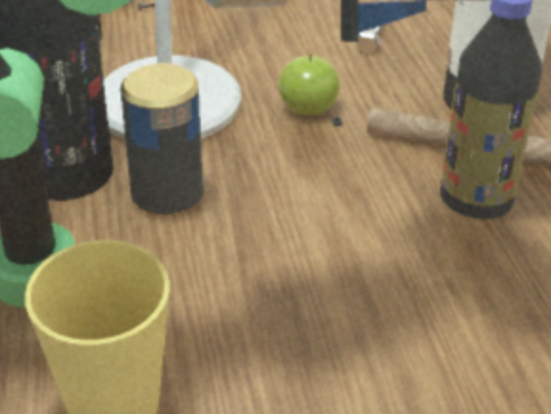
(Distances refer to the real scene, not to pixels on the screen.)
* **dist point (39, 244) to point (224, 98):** 29.1 cm
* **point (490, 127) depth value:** 73.9 cm
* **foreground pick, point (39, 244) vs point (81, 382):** point (81, 382)
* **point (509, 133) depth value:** 74.3 cm
